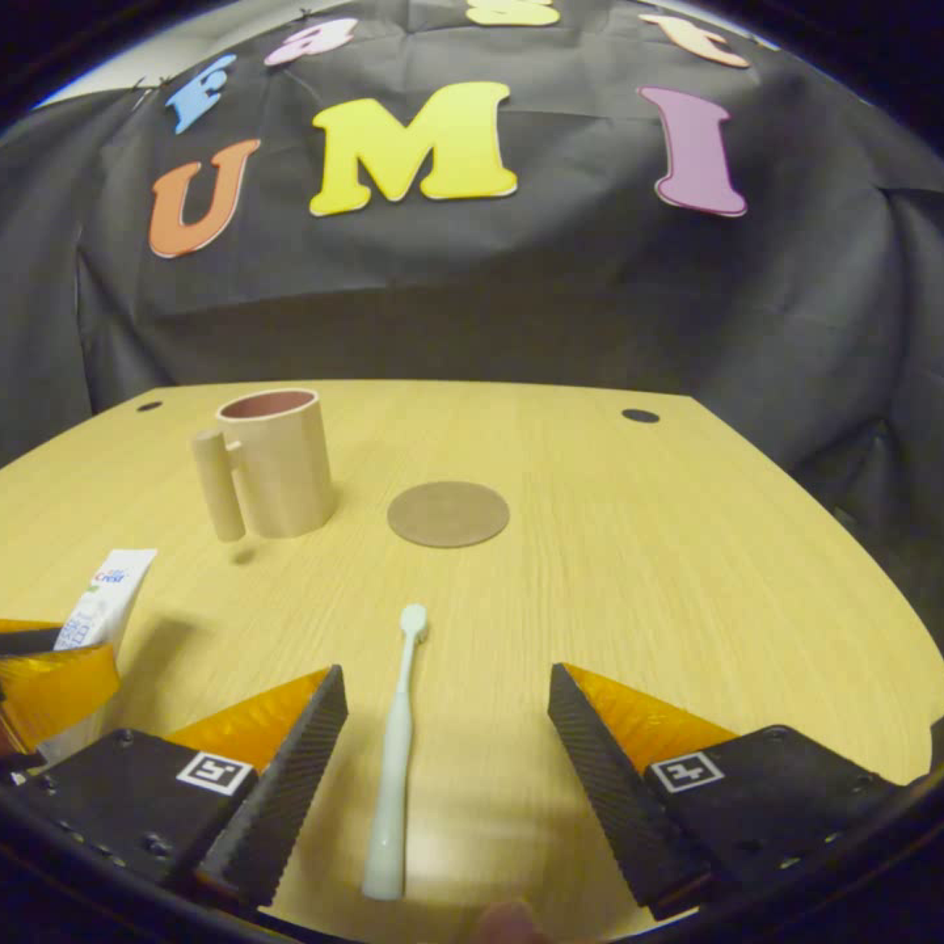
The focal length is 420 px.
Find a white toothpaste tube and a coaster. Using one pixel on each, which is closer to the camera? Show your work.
White toothpaste tube: pixel (101, 598), depth ≈ 13.3 cm
Coaster: pixel (445, 513), depth ≈ 30.0 cm
Compare the depths: 13.3 < 30.0
Answer: white toothpaste tube
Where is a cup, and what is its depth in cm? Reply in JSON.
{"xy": [265, 473], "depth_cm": 24.6}
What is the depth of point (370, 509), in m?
0.309
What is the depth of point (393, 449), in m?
0.417
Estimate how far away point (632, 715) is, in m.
0.098
